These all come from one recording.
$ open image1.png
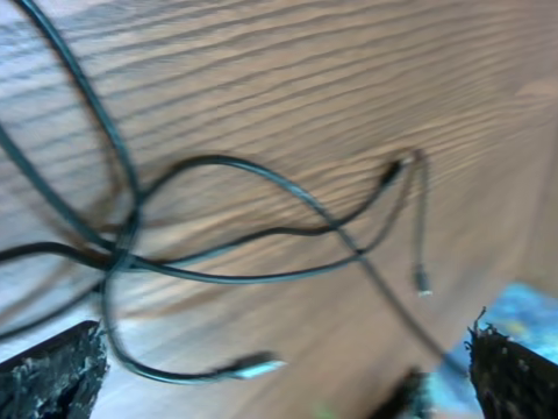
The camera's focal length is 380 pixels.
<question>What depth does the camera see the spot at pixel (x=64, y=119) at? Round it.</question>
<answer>15 cm</answer>
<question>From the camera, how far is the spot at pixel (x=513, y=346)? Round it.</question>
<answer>8 cm</answer>
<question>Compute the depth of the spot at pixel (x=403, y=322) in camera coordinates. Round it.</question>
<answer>46 cm</answer>
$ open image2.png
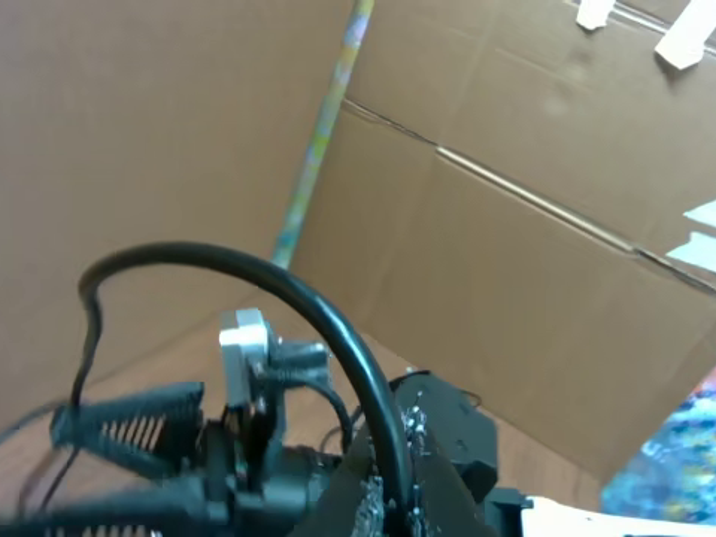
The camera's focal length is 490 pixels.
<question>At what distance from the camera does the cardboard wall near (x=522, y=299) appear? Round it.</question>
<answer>90 cm</answer>
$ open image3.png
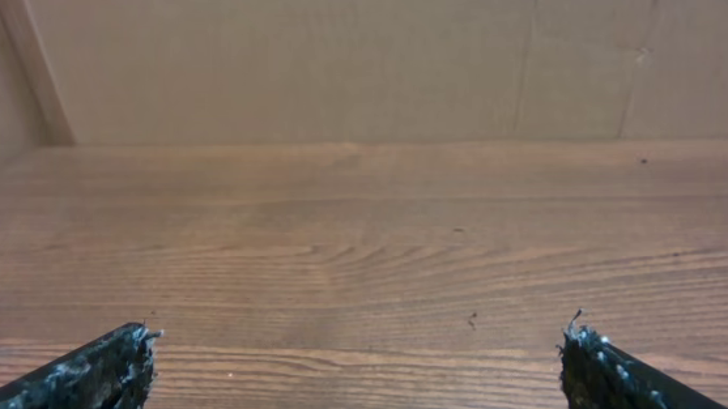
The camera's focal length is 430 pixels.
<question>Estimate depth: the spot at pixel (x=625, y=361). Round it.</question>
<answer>8 cm</answer>
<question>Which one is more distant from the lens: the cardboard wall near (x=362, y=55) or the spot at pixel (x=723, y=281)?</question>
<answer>the cardboard wall near (x=362, y=55)</answer>
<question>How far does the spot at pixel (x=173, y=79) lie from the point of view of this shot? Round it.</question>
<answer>60 cm</answer>
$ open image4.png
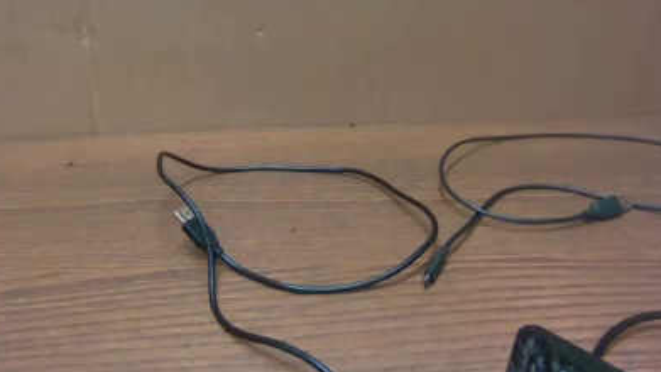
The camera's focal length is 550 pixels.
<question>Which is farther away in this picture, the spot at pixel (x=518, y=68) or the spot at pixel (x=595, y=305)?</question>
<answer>the spot at pixel (x=518, y=68)</answer>
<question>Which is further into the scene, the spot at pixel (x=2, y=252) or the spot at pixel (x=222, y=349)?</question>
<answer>the spot at pixel (x=2, y=252)</answer>
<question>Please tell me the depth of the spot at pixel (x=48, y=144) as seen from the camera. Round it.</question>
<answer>59 cm</answer>
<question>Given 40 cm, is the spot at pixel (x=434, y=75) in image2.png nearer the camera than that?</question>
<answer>no</answer>
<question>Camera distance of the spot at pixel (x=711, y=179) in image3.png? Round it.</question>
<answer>49 cm</answer>
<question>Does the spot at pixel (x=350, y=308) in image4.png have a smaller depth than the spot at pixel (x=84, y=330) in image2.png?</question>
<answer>yes</answer>
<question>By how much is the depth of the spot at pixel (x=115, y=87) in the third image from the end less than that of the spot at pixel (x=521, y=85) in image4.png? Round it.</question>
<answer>10 cm</answer>
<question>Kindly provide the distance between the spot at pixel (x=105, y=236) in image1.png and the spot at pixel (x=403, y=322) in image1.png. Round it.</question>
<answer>38 cm</answer>
